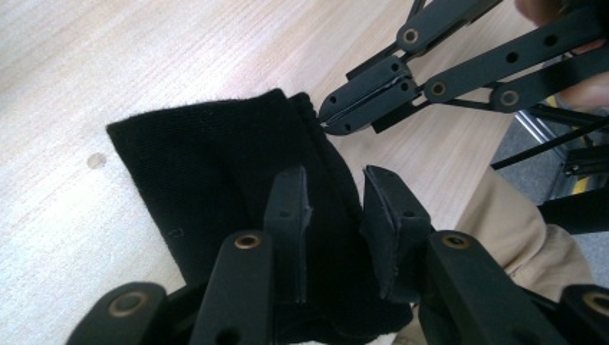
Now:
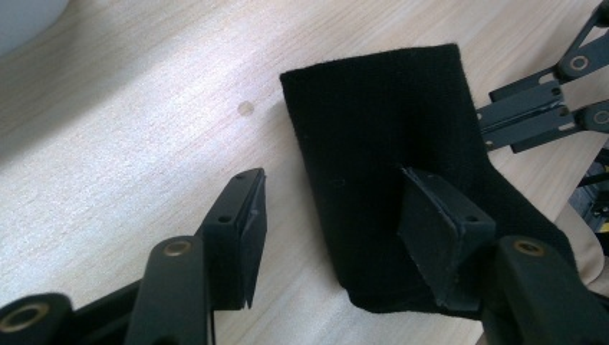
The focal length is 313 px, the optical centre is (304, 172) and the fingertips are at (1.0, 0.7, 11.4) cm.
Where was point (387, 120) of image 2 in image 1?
[209, 165]
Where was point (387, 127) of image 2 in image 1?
[212, 172]
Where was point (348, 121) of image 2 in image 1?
[172, 172]
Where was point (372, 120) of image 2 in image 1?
[195, 167]
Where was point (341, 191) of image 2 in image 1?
[183, 241]
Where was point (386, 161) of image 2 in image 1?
[222, 202]
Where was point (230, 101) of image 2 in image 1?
[77, 156]
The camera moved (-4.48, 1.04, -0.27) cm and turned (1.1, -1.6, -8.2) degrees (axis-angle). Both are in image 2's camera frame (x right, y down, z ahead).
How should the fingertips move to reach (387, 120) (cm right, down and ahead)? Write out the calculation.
In image 1: (209, 165)
Lens distortion: small
Without the rotation = (209, 165) rotated by (-1.1, 1.6, 8.2) degrees = (220, 158)
Disparity in x = 220 − 387 = -167 px
Pixels from centre = 220 − 304 = -84 px
Depth = (focal length × move right − pixels from centre × move ahead) ÷ disparity = (313 × (-4.48) − (-84) × (-0.27)) ÷ (-167) = (-1402.24 − 22.68) ÷ (-167) = -1424.92 ÷ (-167) = 8.5 cm
Right of the camera = (x − centre x) × depth ÷ focal length = (387 − 304) × 8.5 ÷ 313 = 2.3 cm
Down from the camera = (y − centre y) × depth ÷ focal length = (120 − 172) × 8.5 ÷ 313 = -1.4 cm
From the fingertips = (right, down, depth) − fingertips = (2.3, -1.4, 8.5) − (1.0, 0.7, 11.4) = (1.3, -2.1, -2.9) cm
Is that point where the fingertips would close? no
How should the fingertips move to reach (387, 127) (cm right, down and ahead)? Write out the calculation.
In image 1: (212, 172)
Lens distortion: small
Without the rotation = (212, 172) rotated by (-1.1, 1.6, 8.2) degrees = (222, 166)
Disparity in x = 222 − 387 = -165 px
Pixels from centre = 222 − 304 = -82 px
Depth = (focal length × move right − pixels from centre × move ahead) ÷ disparity = (313 × (-4.48) − (-82) × (-0.27)) ÷ (-165) = (-1402.24 − 22.14) ÷ (-165) = -1424.38 ÷ (-165) = 8.6 cm
Right of the camera = (x − centre x) × depth ÷ focal length = (387 − 304) × 8.6 ÷ 313 = 2.3 cm
Down from the camera = (y − centre y) × depth ÷ focal length = (127 − 172) × 8.6 ÷ 313 = -1.2 cm
From the fingertips = (right, down, depth) − fingertips = (2.3, -1.2, 8.6) − (1.0, 0.7, 11.4) = (1.3, -1.9, -2.8) cm
Is that point where the fingertips would close? no
